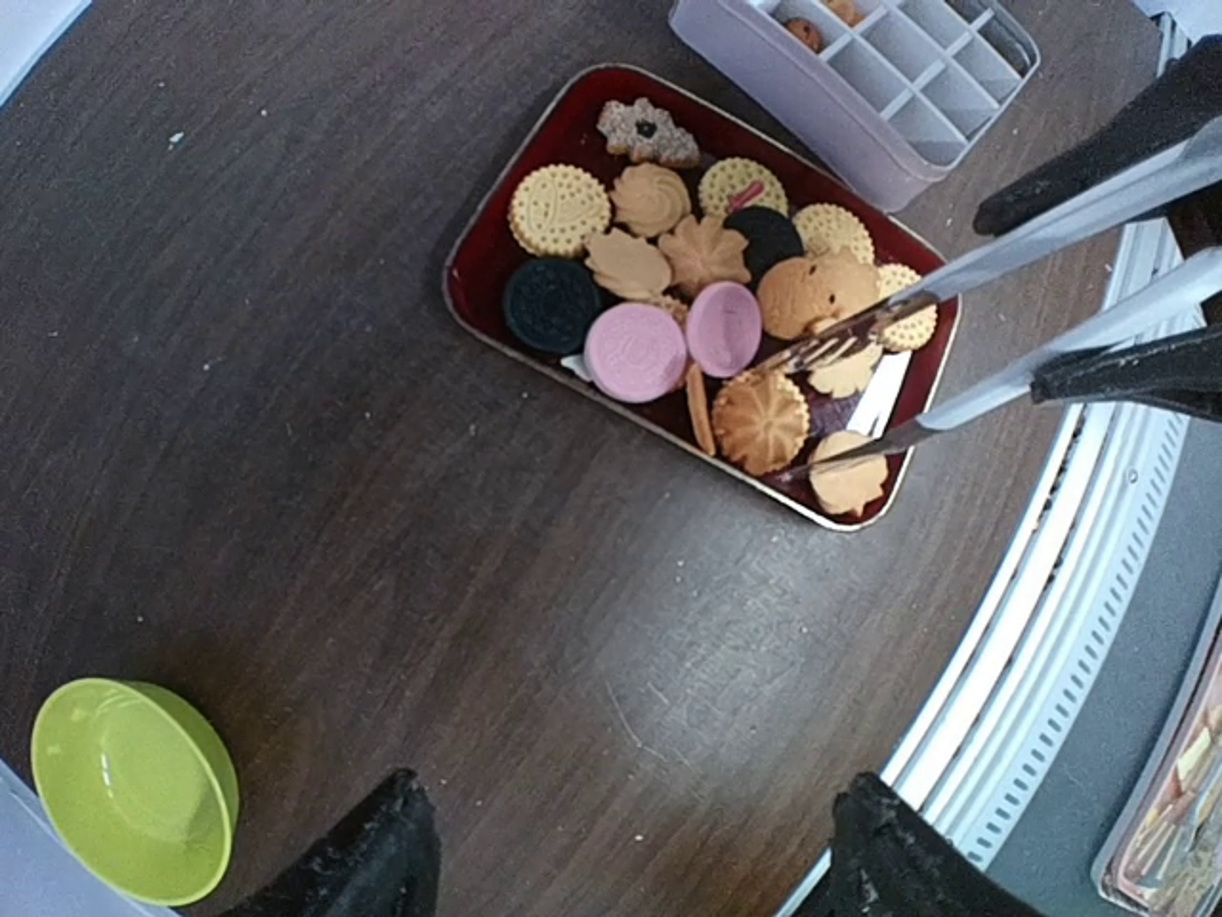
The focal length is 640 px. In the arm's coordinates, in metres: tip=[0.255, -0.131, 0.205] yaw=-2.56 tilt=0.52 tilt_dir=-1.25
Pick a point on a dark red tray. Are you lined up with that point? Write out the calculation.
Dark red tray: pixel (485, 256)
Spot straight below the gripper: (571, 624)
Gap right in the picture ≈ -0.043 m
Gap up in the picture ≈ 0.169 m
Picture right, in the arm's axes = (cos(yaw), sin(yaw)) = (cos(-2.56), sin(-2.56)) = (-0.836, -0.549)
Picture up, in the arm's axes = (-sin(yaw), cos(yaw)) = (0.549, -0.836)
Move = gap right × picture right + gap up × picture up = -0.043 × (-0.836, -0.549) + 0.169 × (0.549, -0.836) = (0.129, -0.118) m
Target = tip + move = (0.255, -0.131) + (0.129, -0.118) = (0.384, -0.249) m
Distance to move = √(0.129² + (-0.118)²) = 0.175 m
Lined up (within 0.02 m)? 0.175 ≥ 0.02, so no
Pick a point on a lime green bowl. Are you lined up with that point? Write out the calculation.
Lime green bowl: pixel (134, 772)
Spot straight below the gripper: (571, 624)
Gap right in the picture ≈ -0.227 m
Gap up in the picture ≈ -0.085 m
Picture right, in the arm's axes = (cos(yaw), sin(yaw)) = (cos(-2.56), sin(-2.56)) = (-0.836, -0.549)
Picture up, in the arm's axes = (-sin(yaw), cos(yaw)) = (0.549, -0.836)
Move = gap right × picture right + gap up × picture up = -0.227 × (-0.836, -0.549) + (-0.085) × (0.549, -0.836) = (0.143, 0.196) m
Target = tip + move = (0.255, -0.131) + (0.143, 0.196) = (0.398, 0.065) m
Distance to move = √(0.143² + 0.196²) = 0.243 m
Lined up (within 0.02 m)? 0.243 ≥ 0.02, so no
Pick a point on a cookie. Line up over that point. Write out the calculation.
Cookie: pixel (562, 205)
Spot straight below the gripper: (571, 624)
Gap right in the picture ≈ -0.008 m
Gap up in the picture ≈ 0.195 m
Picture right, in the arm's axes = (cos(yaw), sin(yaw)) = (cos(-2.56), sin(-2.56)) = (-0.836, -0.549)
Picture up, in the arm's axes = (-sin(yaw), cos(yaw)) = (0.549, -0.836)
Move = gap right × picture right + gap up × picture up = -0.008 × (-0.836, -0.549) + 0.195 × (0.549, -0.836) = (0.114, -0.159) m
Target = tip + move = (0.255, -0.131) + (0.114, -0.159) = (0.369, -0.290) m
Distance to move = √(0.114² + (-0.159)²) = 0.196 m
Already lined up (within 0.02 m)? 0.196 ≥ 0.02, so no
